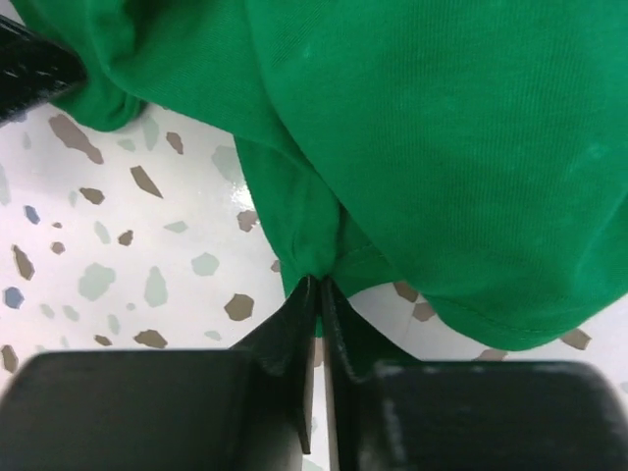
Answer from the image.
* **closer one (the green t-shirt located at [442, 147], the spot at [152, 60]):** green t-shirt located at [442, 147]
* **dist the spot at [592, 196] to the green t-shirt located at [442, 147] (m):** 0.038
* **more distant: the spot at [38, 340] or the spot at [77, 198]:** spot at [38, 340]
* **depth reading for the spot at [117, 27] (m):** 0.115
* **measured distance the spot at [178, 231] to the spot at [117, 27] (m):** 0.083
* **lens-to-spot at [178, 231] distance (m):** 0.172
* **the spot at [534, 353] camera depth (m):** 0.146
